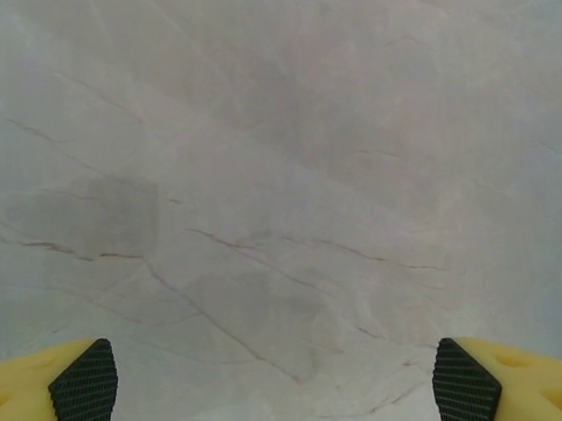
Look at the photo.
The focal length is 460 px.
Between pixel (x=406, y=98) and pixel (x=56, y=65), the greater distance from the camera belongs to pixel (x=406, y=98).
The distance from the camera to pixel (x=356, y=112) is 0.147 m.
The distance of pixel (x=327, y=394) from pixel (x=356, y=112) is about 0.088 m.
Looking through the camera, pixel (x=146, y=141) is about 0.123 m away.
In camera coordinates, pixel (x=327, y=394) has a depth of 0.142 m.
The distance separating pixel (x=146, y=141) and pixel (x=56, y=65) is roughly 0.030 m.
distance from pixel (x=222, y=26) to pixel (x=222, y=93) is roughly 0.020 m
